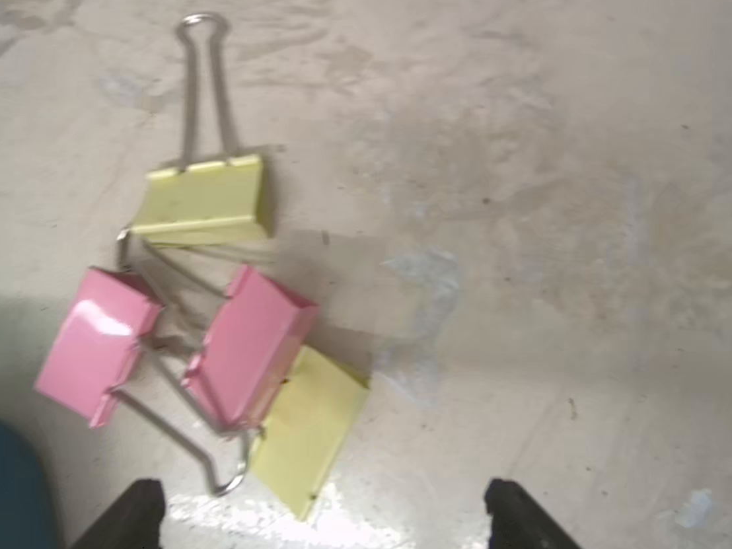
Q: Suppose a hand passes sideways just in front of the lens, blocking the pink clip seen at x=96, y=350 later than the yellow binder clip seen at x=206, y=204. From which side, right or left, did it enter?
(1) right
(2) left
A: 1
Q: Because of the pink clip seen at x=96, y=350, which side of the frame is the risky lane, left or right?
(1) left
(2) right
A: 1
